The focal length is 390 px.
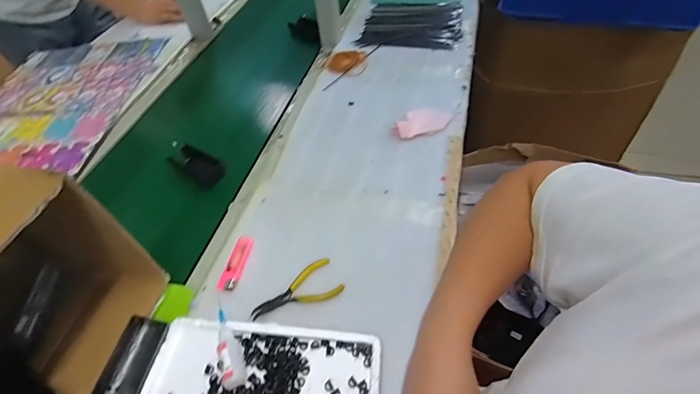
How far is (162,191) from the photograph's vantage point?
2.735 feet

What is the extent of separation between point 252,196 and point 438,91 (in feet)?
1.28

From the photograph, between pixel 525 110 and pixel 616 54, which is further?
pixel 525 110

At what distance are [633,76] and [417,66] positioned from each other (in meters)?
0.78

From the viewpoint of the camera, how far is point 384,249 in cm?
58.9

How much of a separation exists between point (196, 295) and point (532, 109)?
47.80 inches

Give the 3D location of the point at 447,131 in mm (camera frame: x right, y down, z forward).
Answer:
(169, -113, 664)

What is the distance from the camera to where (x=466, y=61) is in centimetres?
78.7

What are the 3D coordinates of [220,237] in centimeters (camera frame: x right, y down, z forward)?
(-19.3, 6.0, 57.4)

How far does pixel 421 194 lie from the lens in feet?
1.92

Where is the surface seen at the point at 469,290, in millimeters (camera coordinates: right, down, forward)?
(108, 84, 349)

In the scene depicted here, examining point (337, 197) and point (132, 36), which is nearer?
point (337, 197)

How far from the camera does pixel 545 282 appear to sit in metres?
0.33

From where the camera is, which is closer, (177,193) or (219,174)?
(219,174)

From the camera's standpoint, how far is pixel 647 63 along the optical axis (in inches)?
42.35

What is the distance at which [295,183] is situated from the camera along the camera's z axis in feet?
2.02

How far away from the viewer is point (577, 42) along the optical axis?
1055 mm

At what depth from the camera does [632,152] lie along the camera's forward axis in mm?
1595

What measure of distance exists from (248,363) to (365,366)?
0.427ft

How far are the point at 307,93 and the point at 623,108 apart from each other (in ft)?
3.75

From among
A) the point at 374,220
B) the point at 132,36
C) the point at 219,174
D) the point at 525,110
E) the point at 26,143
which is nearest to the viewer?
the point at 374,220

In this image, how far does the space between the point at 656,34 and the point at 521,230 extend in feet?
3.03

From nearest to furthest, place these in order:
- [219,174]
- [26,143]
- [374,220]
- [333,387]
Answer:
[333,387]
[374,220]
[219,174]
[26,143]
